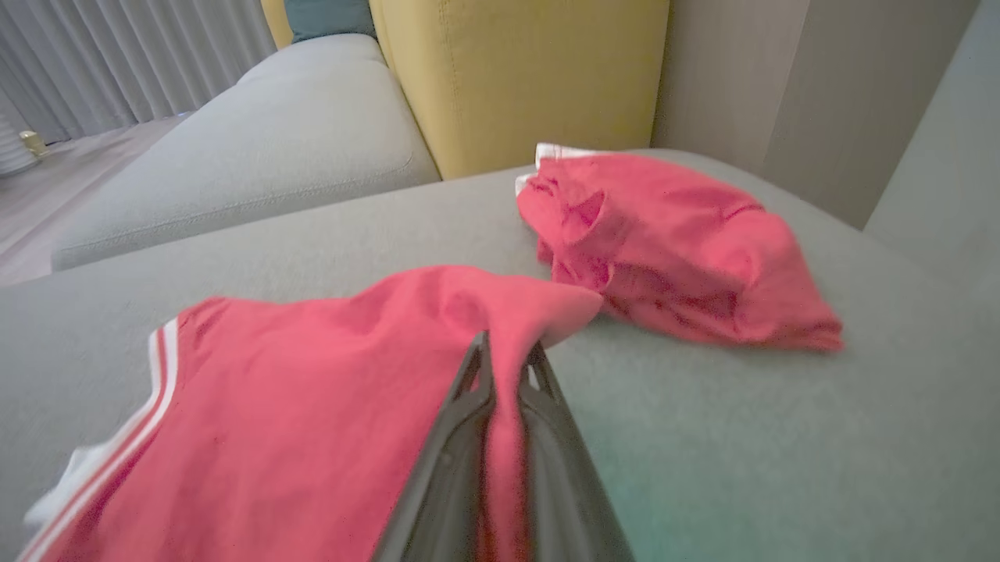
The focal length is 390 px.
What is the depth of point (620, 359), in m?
0.192
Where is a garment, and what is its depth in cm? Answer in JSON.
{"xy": [658, 236], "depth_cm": 17.6}
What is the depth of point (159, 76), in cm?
274.0
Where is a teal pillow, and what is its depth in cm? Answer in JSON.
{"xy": [328, 22], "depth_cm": 209.2}
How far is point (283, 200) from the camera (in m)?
0.520
